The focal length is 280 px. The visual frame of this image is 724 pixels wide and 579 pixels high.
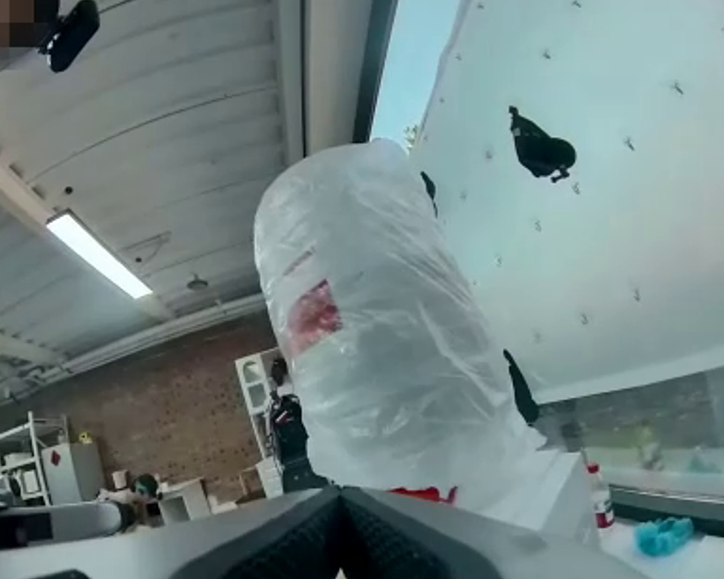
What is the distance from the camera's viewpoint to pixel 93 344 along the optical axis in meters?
2.988

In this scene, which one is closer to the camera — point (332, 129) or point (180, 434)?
point (332, 129)

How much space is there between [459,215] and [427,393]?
3.579 feet

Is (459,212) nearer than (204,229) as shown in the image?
Yes

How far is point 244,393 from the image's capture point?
2965 mm

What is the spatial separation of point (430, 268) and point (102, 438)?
4541 millimetres

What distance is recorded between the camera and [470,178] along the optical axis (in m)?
1.061

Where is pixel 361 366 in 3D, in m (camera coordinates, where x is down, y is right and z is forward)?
(0.070, 0.000, 0.253)

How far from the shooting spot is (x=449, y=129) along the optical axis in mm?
1086

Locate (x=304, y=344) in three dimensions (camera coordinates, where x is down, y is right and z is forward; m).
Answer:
(0.058, -0.062, 0.298)

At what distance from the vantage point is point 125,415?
275.6cm

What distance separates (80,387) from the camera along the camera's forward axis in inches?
108.56

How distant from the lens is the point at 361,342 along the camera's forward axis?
0.848ft

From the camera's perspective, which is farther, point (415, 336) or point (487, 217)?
point (487, 217)

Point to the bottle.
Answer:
[602, 500]

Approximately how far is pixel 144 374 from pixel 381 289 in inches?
162.80

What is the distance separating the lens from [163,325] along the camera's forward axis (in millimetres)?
3046

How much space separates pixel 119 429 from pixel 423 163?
4.343m
